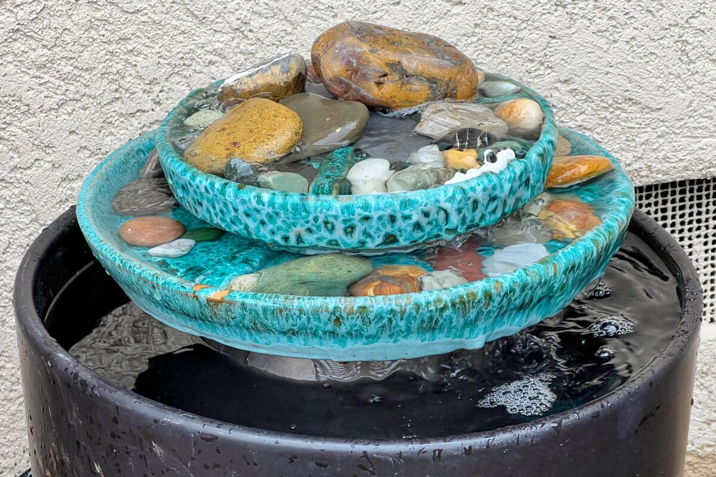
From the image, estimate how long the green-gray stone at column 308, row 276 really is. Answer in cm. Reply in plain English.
10.1cm, roughly.
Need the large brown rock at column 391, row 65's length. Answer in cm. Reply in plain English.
close to 13.5cm
